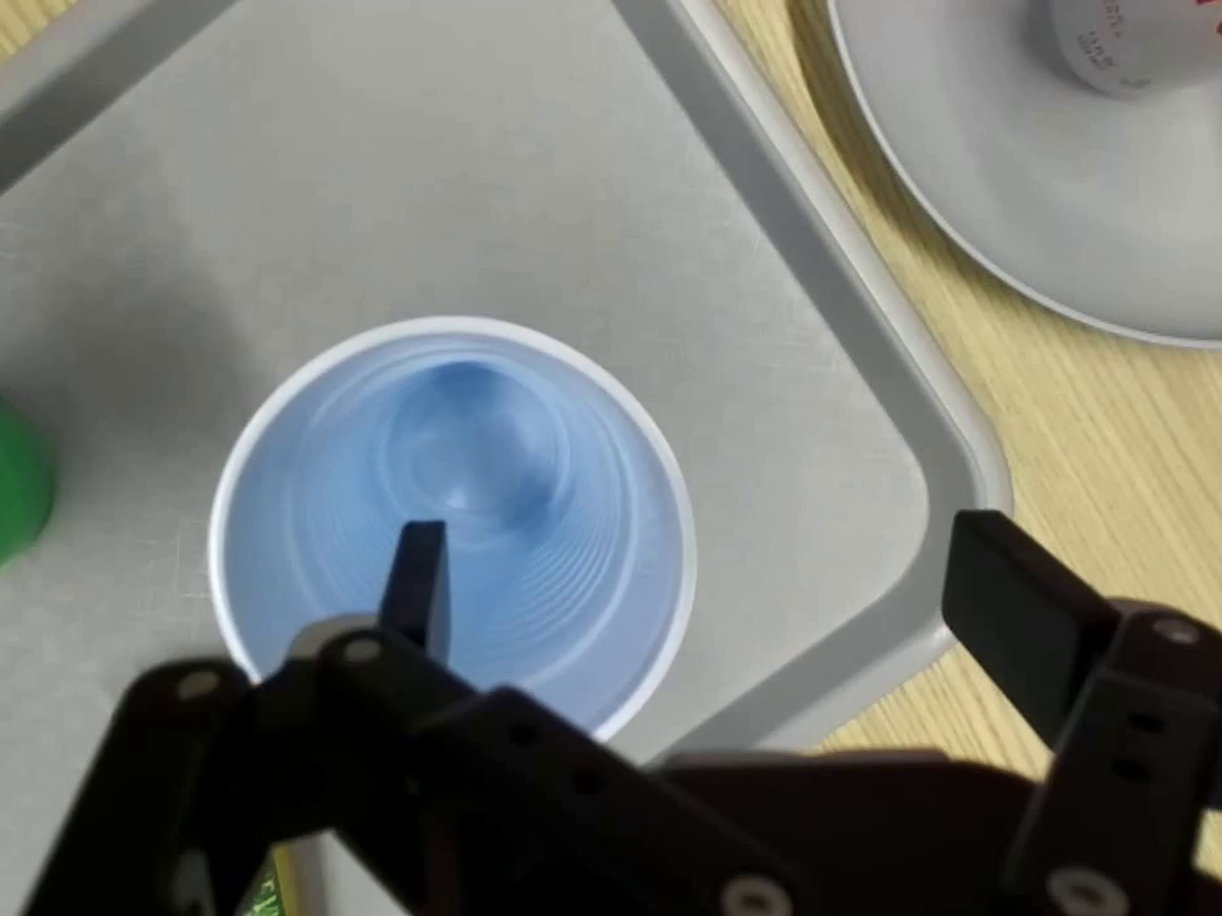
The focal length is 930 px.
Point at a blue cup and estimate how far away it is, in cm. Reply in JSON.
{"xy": [449, 421], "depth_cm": 29.0}
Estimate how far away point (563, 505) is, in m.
0.279
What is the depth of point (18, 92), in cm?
25.5
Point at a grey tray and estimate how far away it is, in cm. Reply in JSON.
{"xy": [241, 176], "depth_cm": 27.6}
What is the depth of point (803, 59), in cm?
27.8
